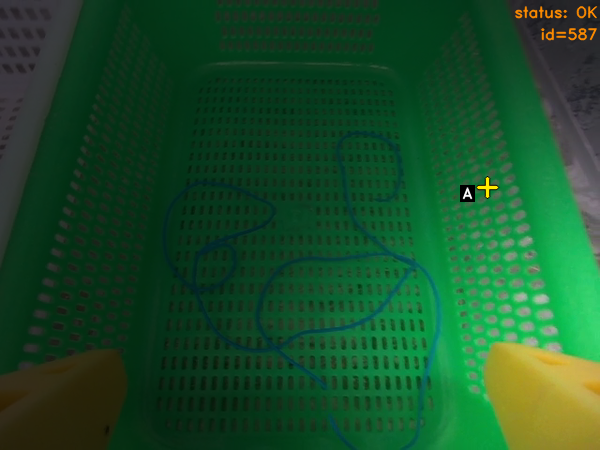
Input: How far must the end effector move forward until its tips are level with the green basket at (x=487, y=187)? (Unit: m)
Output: 0.134
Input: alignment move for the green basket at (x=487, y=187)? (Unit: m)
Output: right 0.109, then up 0.001
